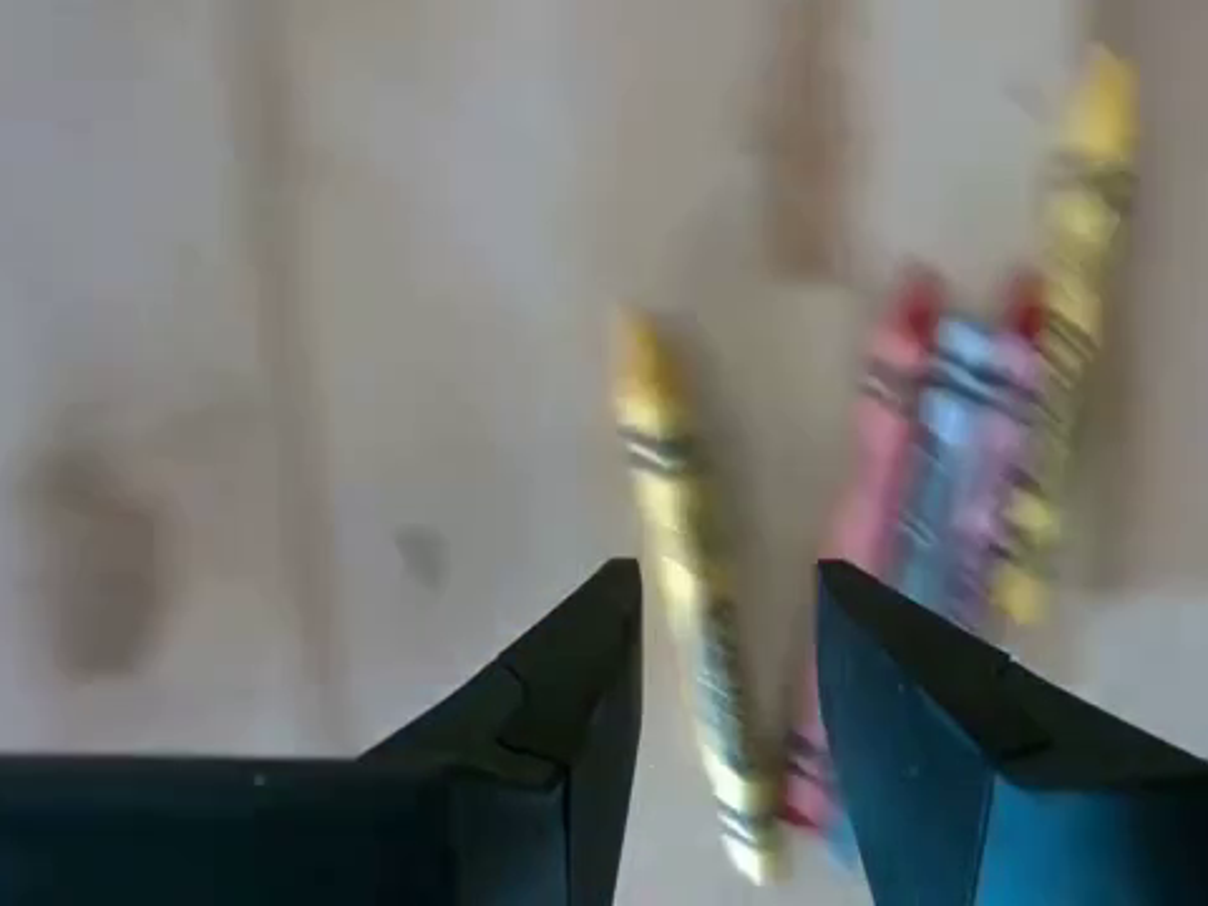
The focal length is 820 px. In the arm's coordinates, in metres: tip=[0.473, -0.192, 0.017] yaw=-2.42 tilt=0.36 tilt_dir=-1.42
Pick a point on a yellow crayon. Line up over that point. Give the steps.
Yellow crayon: pixel (1096, 154)
Where the gripper would land: (702, 575)
Offset right in the image ≈ 0.065 m
Offset up in the image ≈ 0.068 m
Image right, in the arm's axes = (cos(yaw), sin(yaw)) = (cos(-2.42), sin(-2.42)) = (-0.751, -0.661)
Image up, in the arm's axes = (-sin(yaw), cos(yaw)) = (0.661, -0.751)
Move = offset right · image right + offset up · image up = 0.065 · (-0.751, -0.661) + 0.068 · (0.661, -0.751) = (-0.004, -0.094) m
New position = tip + move = (0.473, -0.192) + (-0.004, -0.094) = (0.469, -0.286) m
Length of the move = √((-0.004)² + (-0.094)²) = 0.094 m
Lined up before the move (within 0.02 m)? 0.094 ≥ 0.02, so no
